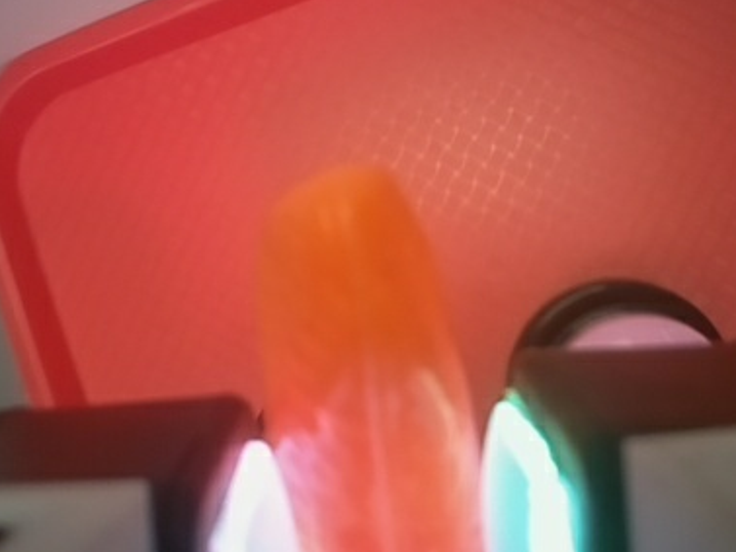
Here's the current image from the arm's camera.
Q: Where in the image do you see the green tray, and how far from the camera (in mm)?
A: I'd need a view that shows the green tray, and this one doesn't.
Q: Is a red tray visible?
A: yes
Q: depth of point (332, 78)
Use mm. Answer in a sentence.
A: From the viewpoint of this photo, point (332, 78) is 269mm away.
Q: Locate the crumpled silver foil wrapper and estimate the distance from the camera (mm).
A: I don't see a crumpled silver foil wrapper.
